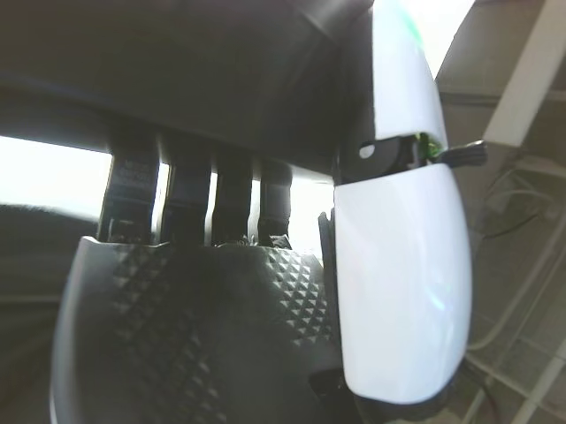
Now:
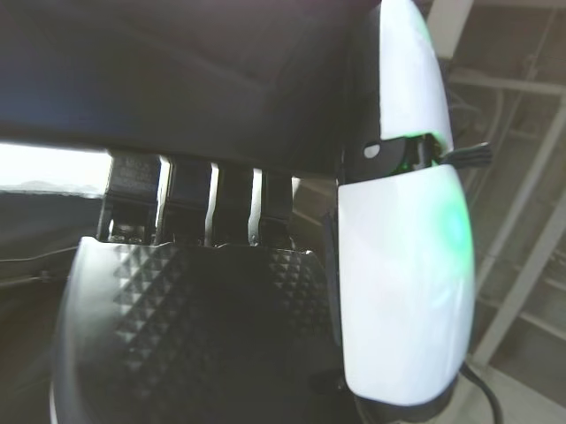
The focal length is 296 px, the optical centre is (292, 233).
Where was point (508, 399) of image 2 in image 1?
out of view
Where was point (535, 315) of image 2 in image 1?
out of view
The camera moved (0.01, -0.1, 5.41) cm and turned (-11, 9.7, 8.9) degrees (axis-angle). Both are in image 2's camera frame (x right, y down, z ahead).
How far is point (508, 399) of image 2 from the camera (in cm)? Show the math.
Match in image 1: out of view, so can't triangulate
Estimated depth ~ 224.0 cm
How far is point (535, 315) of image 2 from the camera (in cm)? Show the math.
Match in image 1: out of view, so can't triangulate
Estimated depth ~ 212.2 cm
